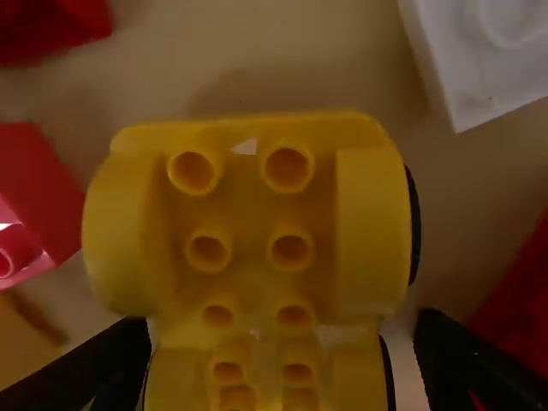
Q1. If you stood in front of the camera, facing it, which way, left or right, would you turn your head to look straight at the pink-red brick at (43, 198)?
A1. right

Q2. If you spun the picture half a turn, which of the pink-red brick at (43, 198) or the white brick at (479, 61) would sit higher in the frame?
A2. the pink-red brick

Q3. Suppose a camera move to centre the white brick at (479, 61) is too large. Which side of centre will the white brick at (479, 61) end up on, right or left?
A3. left

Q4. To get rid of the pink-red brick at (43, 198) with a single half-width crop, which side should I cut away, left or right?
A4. left

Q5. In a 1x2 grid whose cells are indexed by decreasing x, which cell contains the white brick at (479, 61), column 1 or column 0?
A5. column 0

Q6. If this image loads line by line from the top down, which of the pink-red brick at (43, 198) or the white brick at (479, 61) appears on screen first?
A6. the white brick

